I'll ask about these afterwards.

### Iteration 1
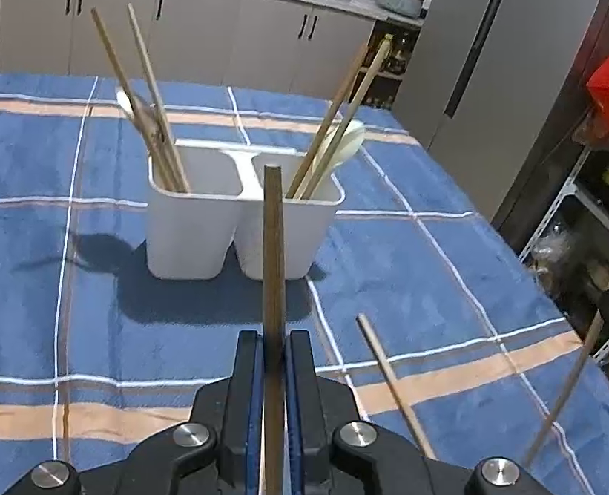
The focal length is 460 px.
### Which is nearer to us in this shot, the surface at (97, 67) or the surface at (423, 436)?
the surface at (423, 436)

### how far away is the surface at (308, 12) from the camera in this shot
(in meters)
approximately 2.13 m


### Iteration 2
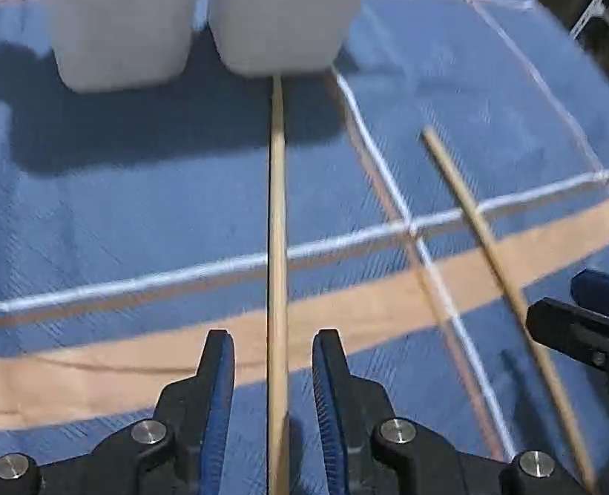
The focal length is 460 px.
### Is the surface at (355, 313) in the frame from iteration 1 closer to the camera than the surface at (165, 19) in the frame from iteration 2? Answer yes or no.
no

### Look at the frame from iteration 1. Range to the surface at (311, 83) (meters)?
approximately 2.42 m

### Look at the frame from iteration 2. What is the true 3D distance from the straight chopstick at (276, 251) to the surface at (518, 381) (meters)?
approximately 0.12 m

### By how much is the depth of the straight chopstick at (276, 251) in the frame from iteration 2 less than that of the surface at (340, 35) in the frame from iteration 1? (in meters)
2.10 m

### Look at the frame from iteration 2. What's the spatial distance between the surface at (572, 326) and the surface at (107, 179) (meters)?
approximately 0.19 m

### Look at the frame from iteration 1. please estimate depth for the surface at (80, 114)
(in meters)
approximately 0.53 m

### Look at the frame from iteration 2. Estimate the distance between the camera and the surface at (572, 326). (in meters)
approximately 0.15 m

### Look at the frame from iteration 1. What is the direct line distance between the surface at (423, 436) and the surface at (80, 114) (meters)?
approximately 0.54 m

